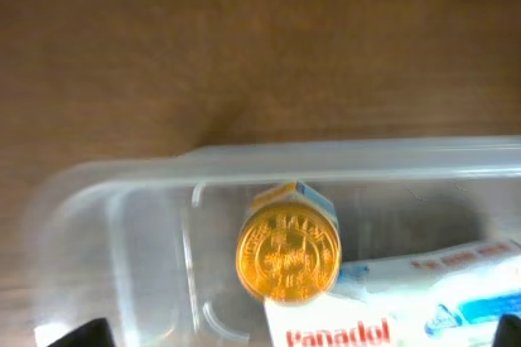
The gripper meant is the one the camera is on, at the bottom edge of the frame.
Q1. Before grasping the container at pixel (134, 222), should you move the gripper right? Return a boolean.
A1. False

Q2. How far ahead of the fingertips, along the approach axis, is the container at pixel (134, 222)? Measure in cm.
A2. About 11.5 cm.

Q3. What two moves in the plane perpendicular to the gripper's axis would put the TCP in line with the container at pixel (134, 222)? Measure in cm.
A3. Left 9.0 cm, down 3.5 cm.

